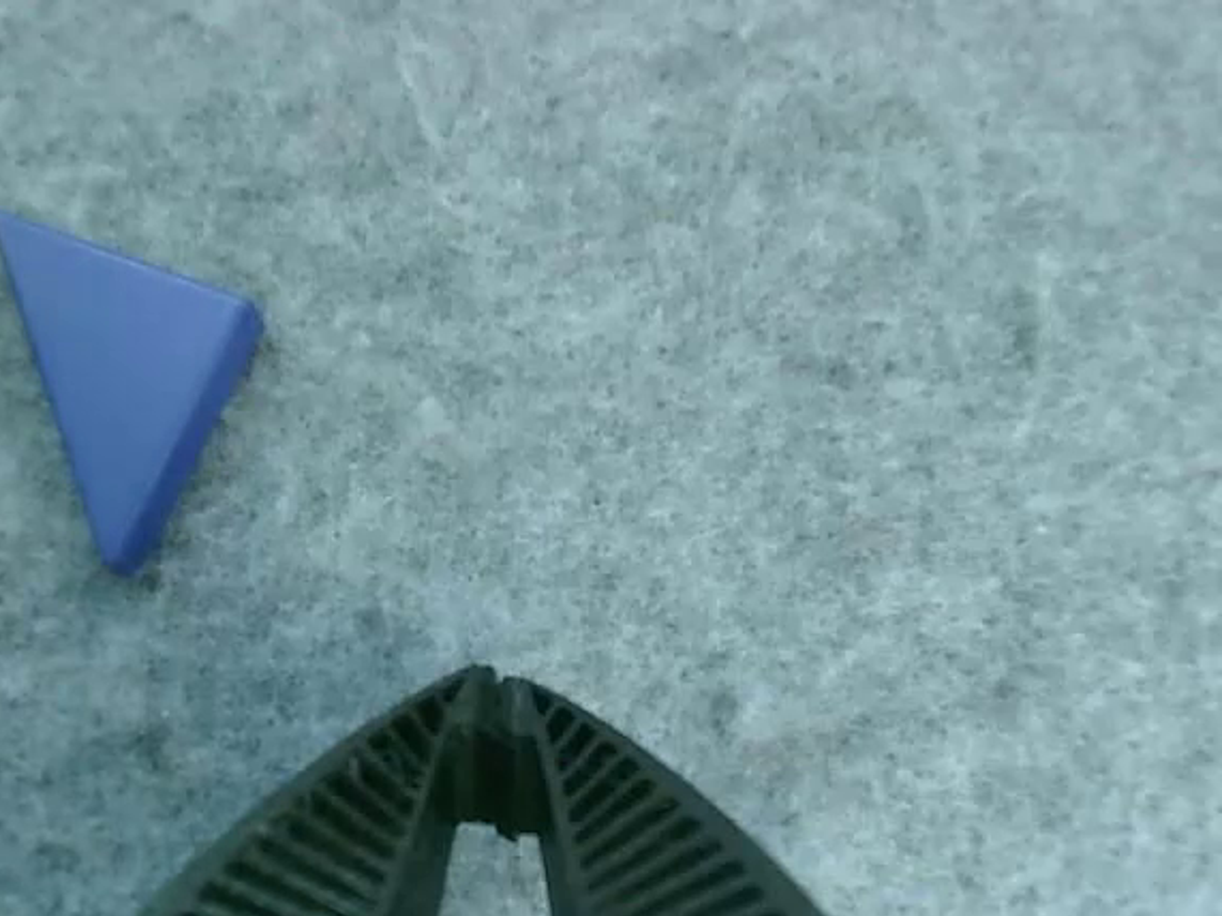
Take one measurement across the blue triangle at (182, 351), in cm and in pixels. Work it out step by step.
Physical size: about 3.3 cm
Edge pixels: (49, 396), (263, 325)
Size in the image = sqrt((263 - 49)^2 + (396 - 325)^2) = 225 px
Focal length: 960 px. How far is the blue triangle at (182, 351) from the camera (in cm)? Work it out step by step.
Depth = focal length * physical size / size in the image = 960 * 3.3 / 225 = 14.1 cm
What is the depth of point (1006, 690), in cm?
14.2
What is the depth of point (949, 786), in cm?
13.9
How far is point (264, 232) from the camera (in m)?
0.164
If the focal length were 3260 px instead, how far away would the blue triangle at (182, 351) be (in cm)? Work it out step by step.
Depth = focal length * physical size / size in the image = 3260 * 3.3 / 225 = 47.8 cm
